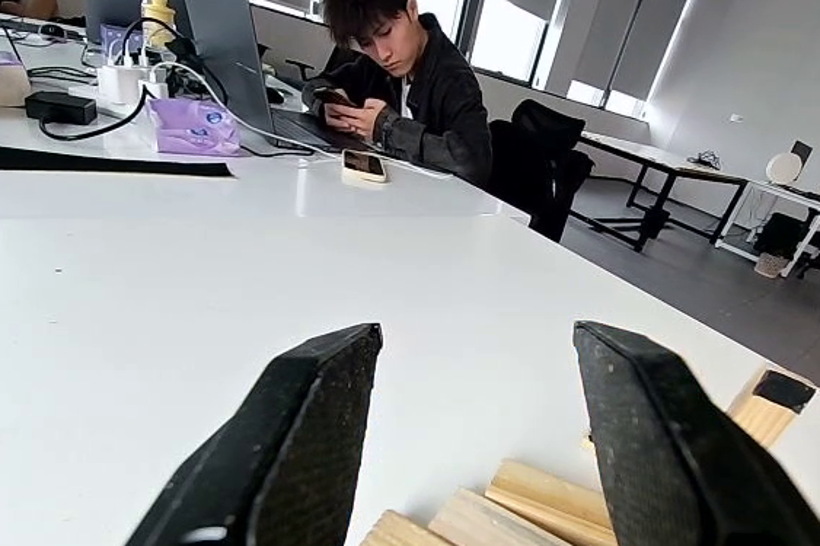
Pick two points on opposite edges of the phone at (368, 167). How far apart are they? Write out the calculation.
True size ≈ 8.0 cm
Opposite edges: (344, 163), (384, 170)
Apparent size = sqrt((384 - 344)^2 + (170 - 163)^2) = 41 px
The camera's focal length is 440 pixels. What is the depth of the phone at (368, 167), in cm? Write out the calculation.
Distance = focal length * true size / apparent size = 440 * 8.0 / 41 = 85.9 cm
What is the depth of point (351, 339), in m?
0.09
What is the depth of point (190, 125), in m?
0.68
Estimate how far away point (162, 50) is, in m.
0.88
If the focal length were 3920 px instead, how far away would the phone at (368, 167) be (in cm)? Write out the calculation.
Distance = focal length * true size / apparent size = 3920 * 8.0 / 41 = 764.9 cm
